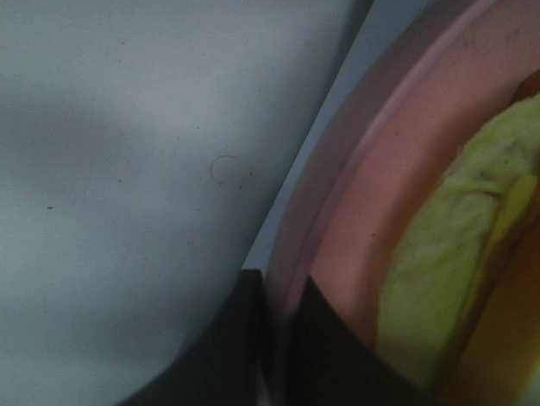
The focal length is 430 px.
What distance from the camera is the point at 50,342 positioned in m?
0.192

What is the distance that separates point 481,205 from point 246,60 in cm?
11.3

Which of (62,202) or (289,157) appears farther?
(289,157)

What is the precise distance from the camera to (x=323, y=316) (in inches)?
3.56

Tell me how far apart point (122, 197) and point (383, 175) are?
0.379ft

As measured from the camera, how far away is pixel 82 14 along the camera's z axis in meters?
0.154

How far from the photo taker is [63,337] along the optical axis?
0.194 meters

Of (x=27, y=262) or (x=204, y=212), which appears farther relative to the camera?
(x=204, y=212)

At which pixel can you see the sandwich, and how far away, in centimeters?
(433, 292), 12.7 centimeters

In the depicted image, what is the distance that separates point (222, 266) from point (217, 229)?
0.021m

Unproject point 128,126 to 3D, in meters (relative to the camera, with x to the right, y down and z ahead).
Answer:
(-0.058, -0.031, 0.175)

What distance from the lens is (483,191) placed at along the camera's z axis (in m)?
0.122

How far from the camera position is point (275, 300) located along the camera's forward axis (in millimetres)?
102

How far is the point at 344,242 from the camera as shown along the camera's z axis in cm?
11.9

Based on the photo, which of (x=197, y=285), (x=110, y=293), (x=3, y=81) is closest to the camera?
(x=3, y=81)

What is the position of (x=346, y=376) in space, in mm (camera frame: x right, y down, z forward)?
(12, 27, 70)

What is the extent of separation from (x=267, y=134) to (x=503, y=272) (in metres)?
0.115

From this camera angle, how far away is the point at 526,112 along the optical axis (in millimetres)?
117

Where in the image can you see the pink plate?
[355,206]
